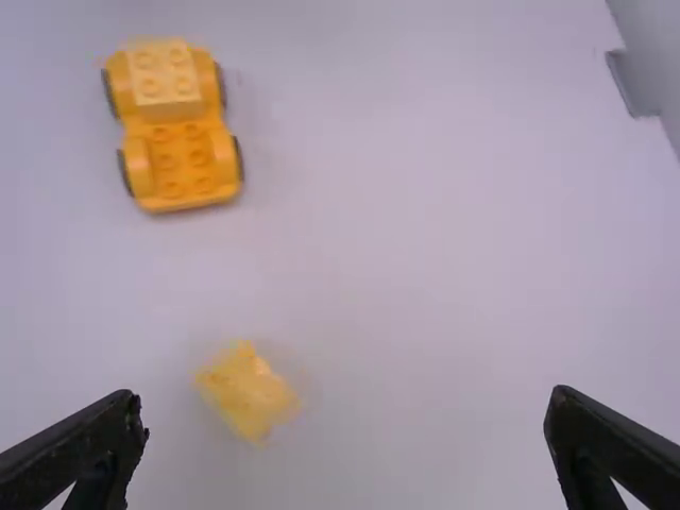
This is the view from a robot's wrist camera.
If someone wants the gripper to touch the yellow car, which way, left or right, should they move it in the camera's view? Left.
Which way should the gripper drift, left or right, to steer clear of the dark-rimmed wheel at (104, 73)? Right.
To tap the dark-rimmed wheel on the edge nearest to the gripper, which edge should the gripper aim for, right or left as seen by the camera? Right.
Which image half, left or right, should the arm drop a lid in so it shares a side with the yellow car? Left.
